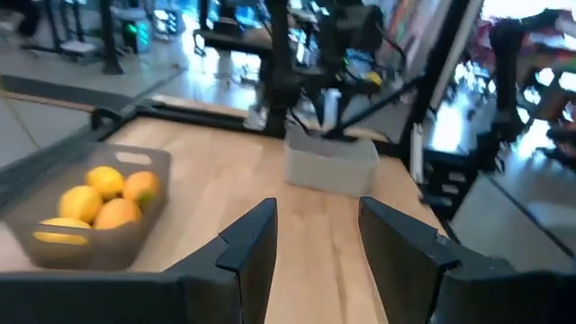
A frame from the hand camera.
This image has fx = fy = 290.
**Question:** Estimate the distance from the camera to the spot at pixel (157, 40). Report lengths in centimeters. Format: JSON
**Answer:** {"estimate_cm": 497.5}

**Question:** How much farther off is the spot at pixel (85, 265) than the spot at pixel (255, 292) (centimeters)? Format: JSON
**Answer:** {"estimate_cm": 27.7}

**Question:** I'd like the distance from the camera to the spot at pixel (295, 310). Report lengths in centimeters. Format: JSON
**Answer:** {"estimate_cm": 35.7}

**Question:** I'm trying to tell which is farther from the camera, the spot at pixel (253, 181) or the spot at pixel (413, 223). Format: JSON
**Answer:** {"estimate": "spot at pixel (253, 181)"}

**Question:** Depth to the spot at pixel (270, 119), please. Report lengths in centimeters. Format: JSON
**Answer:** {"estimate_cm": 77.0}

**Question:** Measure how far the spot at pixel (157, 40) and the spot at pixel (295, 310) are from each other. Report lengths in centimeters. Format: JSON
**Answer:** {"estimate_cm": 565.1}

